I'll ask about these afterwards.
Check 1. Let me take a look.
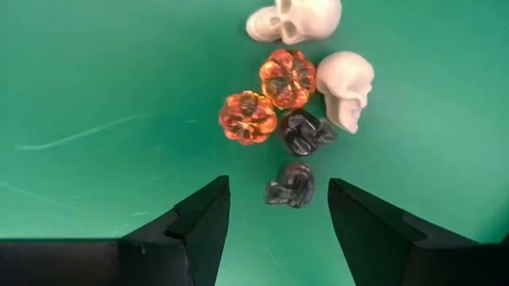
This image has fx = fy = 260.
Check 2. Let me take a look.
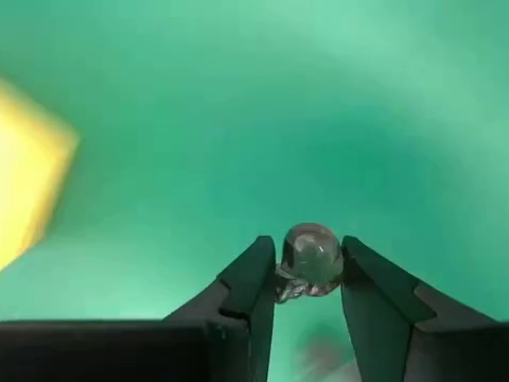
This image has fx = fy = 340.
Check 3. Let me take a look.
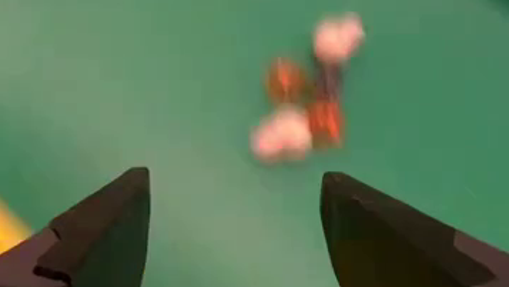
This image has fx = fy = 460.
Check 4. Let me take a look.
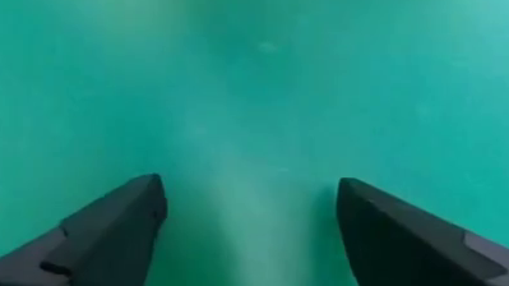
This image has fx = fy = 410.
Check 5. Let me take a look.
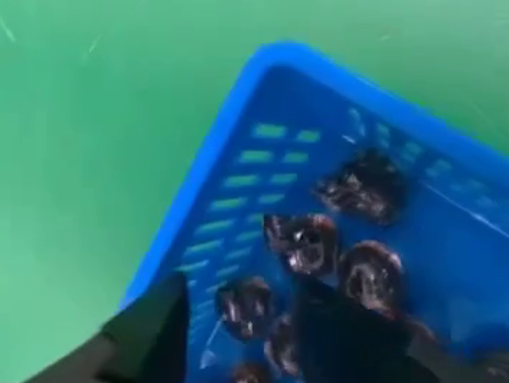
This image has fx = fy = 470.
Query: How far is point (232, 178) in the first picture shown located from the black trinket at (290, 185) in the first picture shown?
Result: 27 mm.
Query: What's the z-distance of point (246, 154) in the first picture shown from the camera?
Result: 116 mm.
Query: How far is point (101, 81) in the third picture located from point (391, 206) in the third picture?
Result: 232 mm.
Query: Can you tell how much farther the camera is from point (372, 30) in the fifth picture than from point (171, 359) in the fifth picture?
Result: 59 mm.
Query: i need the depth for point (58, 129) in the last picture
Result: 193 mm.
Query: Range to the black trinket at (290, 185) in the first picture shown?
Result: 115 mm.
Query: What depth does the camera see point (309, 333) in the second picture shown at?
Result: 209 mm.
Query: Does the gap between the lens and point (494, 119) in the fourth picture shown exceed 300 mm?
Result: No.
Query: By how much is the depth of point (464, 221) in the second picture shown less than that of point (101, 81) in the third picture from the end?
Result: 117 mm.
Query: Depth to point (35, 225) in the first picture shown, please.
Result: 123 mm.
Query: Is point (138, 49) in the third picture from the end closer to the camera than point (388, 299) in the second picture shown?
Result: No.
